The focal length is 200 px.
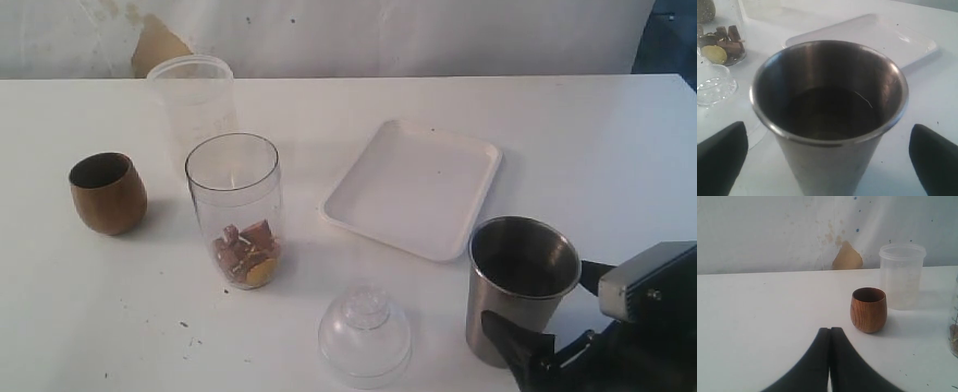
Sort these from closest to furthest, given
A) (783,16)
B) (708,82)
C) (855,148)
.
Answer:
(855,148)
(708,82)
(783,16)

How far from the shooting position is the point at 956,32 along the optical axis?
1.415 ft

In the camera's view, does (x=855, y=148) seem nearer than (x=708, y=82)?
Yes

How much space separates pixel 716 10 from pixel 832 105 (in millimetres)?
239

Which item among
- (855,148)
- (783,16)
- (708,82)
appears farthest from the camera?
(783,16)

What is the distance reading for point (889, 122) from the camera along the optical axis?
0.309ft

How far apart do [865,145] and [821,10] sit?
1.670 feet

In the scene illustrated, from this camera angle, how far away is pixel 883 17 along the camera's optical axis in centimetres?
48.2

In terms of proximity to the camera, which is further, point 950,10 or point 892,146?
point 950,10

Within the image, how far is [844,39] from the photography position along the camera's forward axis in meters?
0.414

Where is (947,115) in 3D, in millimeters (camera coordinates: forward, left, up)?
(257, -152, -34)

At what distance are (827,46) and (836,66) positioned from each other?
1.7 centimetres

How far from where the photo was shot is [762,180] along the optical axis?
199 millimetres

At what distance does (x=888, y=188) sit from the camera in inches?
7.50

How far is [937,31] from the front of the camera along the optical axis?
0.435m

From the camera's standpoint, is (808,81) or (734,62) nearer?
(808,81)

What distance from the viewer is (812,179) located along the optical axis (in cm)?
13.2

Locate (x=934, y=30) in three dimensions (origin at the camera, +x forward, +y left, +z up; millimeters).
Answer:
(442, -234, 128)

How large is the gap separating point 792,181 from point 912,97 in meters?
0.192

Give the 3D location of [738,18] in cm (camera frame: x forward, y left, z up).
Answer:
(31.9, 14.0, 11.1)

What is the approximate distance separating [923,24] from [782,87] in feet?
1.407

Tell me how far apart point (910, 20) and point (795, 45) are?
421 mm

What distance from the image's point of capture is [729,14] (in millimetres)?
305
